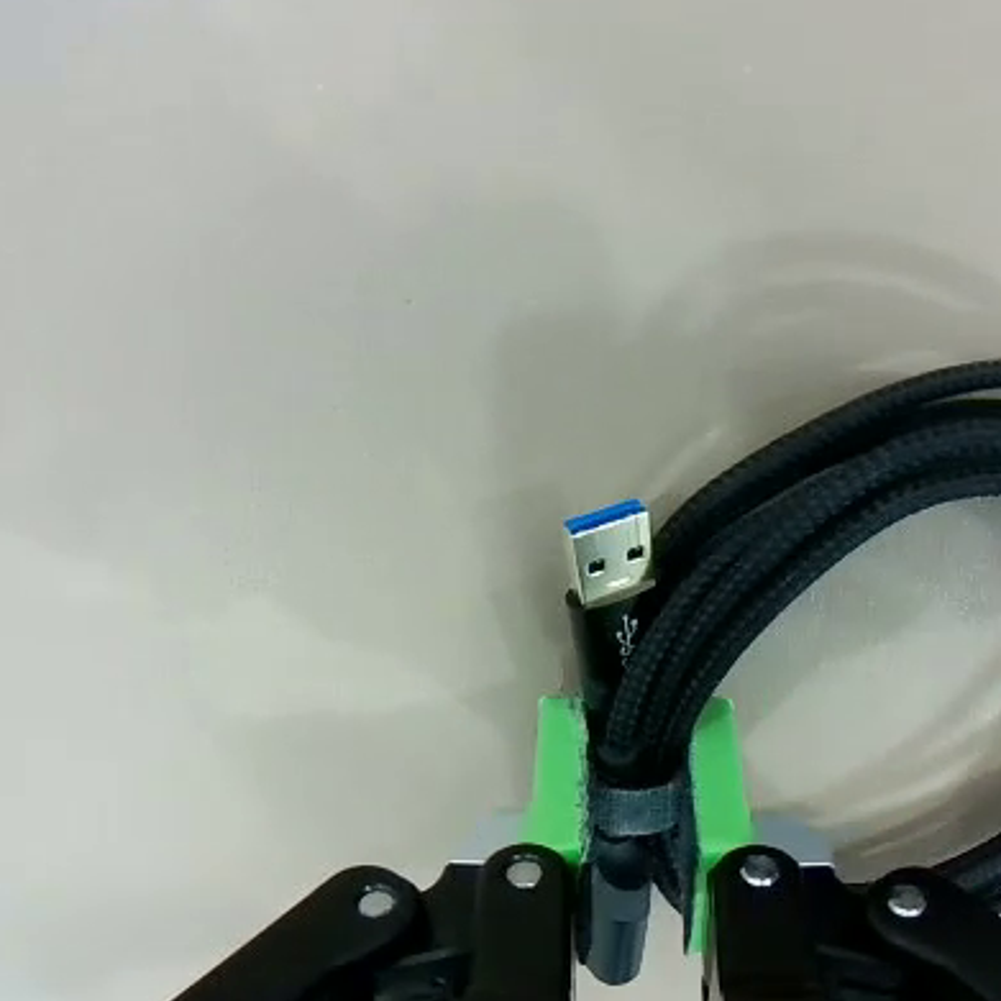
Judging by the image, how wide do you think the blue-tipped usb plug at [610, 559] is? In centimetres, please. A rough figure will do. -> About 1 cm, judging by the image.
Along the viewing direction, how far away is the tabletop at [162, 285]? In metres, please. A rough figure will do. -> The tabletop at [162, 285] sits about 0.13 m away.
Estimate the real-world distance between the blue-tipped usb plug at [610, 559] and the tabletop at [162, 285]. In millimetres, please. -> It comes to 81 mm.
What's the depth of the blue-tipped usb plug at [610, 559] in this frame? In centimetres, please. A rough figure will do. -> About 13 cm from the camera.
